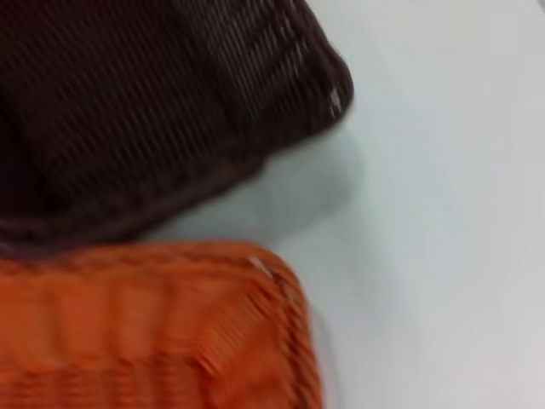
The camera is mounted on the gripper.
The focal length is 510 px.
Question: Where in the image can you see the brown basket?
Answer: (145, 110)

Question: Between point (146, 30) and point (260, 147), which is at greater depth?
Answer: Point (146, 30)

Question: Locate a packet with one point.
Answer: Not in this picture

